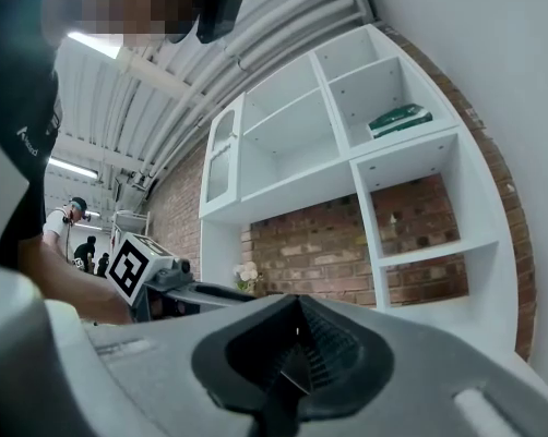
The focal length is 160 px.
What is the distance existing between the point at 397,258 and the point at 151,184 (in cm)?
396.7

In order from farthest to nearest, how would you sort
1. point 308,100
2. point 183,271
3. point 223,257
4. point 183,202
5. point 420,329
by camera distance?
1. point 183,202
2. point 223,257
3. point 308,100
4. point 183,271
5. point 420,329

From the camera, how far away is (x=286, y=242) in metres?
0.858

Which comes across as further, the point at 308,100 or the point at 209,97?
the point at 209,97

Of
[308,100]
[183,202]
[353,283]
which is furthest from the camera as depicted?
[183,202]

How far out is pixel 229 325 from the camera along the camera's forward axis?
6.7cm

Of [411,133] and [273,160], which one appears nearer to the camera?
[411,133]

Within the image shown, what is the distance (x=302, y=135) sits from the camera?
2.388ft

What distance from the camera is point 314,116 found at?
0.607 metres

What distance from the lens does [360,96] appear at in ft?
1.595

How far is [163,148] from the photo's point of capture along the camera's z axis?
2.311 metres

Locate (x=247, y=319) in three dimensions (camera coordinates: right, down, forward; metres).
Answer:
(-0.014, 0.049, 0.073)

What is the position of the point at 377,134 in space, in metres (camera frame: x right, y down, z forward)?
(0.264, -0.221, 0.348)

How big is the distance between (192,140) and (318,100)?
82.28 inches

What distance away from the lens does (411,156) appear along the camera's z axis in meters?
0.318

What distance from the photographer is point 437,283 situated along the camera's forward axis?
402 millimetres

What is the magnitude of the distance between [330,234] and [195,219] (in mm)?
1362

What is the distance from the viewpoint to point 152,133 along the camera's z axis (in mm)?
2267

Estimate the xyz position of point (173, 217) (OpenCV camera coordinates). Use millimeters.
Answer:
(-1351, -5, 2085)

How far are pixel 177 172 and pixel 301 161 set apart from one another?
2.293 metres

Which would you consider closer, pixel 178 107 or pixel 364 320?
pixel 364 320

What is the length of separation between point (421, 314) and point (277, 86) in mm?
1197

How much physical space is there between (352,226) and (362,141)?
1.227 ft
